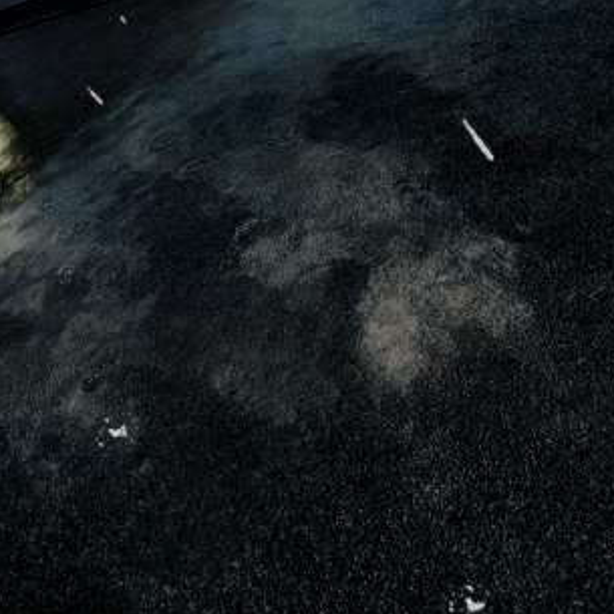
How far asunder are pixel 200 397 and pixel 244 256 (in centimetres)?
84

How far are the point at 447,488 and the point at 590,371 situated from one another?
0.57m

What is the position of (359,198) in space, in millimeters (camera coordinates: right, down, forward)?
(221, -520, 3150)

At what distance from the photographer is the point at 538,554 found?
1.80 metres

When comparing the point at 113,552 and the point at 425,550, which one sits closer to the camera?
the point at 425,550

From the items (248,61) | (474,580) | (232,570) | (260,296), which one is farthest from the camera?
(248,61)

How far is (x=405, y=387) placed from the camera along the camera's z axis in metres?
2.28

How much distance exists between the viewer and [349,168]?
3.36m

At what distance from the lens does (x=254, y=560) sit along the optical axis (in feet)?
6.45

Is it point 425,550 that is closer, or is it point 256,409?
point 425,550

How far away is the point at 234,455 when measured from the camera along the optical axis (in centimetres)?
226

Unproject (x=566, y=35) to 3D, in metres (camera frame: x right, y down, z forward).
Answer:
(1.31, -1.43, 3.65)

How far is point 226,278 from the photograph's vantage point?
118 inches

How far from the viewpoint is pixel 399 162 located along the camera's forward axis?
327cm

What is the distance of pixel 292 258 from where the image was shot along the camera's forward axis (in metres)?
2.97

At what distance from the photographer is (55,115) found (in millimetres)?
5508

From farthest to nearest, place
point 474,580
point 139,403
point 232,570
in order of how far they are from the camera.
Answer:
point 139,403
point 232,570
point 474,580

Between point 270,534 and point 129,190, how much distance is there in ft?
8.64

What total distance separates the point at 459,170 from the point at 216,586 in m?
2.07

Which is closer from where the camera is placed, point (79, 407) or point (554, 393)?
point (554, 393)

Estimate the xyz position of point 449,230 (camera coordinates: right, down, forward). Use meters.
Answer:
(0.56, -0.32, 2.79)

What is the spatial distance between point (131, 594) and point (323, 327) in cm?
119

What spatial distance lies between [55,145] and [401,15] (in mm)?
2800
